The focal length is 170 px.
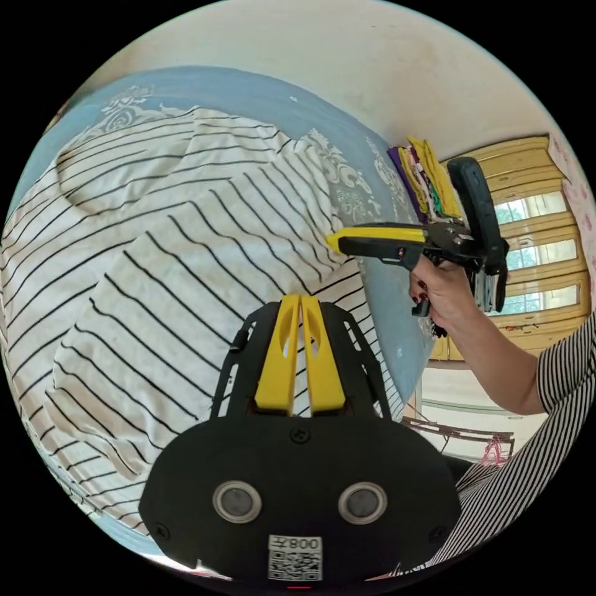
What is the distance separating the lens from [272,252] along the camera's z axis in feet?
0.527

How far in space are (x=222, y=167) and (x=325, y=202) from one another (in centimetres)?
13.3

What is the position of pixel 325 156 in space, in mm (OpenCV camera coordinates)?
(44, -263, 247)

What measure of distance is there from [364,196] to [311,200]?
18.6 cm

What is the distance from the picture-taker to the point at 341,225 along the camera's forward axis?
0.218m

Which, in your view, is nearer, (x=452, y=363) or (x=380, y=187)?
(x=380, y=187)

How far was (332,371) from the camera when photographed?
73 mm

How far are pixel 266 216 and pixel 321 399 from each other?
6.50 inches

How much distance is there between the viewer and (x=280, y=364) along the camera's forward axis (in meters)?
0.076

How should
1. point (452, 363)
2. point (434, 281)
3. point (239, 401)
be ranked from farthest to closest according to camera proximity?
1. point (452, 363)
2. point (434, 281)
3. point (239, 401)

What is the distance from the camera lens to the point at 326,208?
0.207 meters

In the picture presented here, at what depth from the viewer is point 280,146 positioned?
0.179m

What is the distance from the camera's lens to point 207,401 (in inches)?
4.51

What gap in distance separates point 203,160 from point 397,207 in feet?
1.643

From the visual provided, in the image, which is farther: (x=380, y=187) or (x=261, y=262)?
(x=380, y=187)

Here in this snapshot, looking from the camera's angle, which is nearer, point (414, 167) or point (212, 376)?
point (212, 376)

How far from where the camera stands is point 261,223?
0.158 metres

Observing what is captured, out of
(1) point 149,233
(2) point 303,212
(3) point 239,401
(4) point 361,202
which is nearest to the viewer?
(3) point 239,401

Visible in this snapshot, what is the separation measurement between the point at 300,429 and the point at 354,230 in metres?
0.183

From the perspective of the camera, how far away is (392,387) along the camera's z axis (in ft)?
0.913

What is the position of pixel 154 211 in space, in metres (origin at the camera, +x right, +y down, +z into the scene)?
(-0.122, -0.076, 0.103)

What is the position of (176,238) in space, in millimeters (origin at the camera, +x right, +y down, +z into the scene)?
(-97, -50, 111)

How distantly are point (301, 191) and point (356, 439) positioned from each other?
0.231 metres
